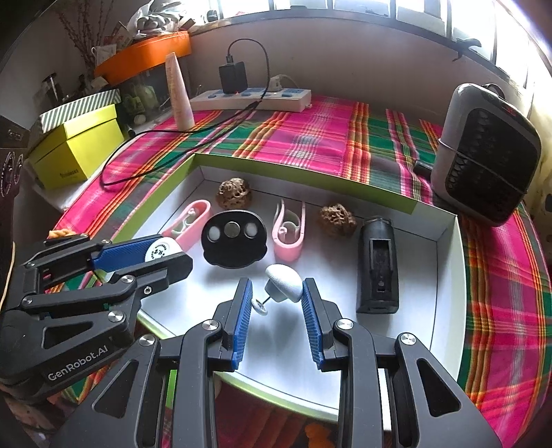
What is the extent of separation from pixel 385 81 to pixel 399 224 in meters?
0.397

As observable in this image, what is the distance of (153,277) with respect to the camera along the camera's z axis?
10.1 centimetres

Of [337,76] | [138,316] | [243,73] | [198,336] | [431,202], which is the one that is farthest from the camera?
[337,76]

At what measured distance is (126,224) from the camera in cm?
13.8

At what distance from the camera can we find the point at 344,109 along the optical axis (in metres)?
0.330

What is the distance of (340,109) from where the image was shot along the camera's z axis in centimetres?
32.7

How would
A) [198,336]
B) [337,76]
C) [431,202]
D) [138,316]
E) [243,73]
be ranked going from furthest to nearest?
[337,76], [243,73], [431,202], [138,316], [198,336]

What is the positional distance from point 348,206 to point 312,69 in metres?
0.413

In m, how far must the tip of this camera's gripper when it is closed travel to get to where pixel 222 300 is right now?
0.037

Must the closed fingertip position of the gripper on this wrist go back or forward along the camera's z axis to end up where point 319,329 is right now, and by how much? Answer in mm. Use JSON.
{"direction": "back", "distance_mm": 53}

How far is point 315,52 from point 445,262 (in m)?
0.480

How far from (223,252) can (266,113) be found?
280mm

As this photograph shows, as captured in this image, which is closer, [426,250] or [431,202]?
[426,250]

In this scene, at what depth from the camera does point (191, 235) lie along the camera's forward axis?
15.6 centimetres

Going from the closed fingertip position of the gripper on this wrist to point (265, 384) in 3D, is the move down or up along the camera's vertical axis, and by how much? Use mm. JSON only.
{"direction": "down", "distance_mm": 51}

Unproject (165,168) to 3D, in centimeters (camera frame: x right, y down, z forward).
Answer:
(-14.1, -8.1, 24.3)

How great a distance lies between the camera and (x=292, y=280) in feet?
0.361

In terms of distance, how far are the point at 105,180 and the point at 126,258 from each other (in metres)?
0.240

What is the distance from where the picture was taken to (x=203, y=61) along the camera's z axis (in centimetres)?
41.5

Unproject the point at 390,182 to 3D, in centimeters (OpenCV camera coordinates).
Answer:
(12.2, -5.1, 19.4)

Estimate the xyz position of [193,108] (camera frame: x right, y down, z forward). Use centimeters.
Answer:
(-17.7, -26.7, 38.2)

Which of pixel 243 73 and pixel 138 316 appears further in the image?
pixel 243 73

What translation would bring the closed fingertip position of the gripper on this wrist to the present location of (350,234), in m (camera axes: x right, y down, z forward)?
(0.053, -0.034, 0.015)

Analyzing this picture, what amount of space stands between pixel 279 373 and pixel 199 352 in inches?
2.51

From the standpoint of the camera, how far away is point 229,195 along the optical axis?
16.2cm

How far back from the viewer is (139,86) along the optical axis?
13.53 inches

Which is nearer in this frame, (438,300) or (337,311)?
(337,311)
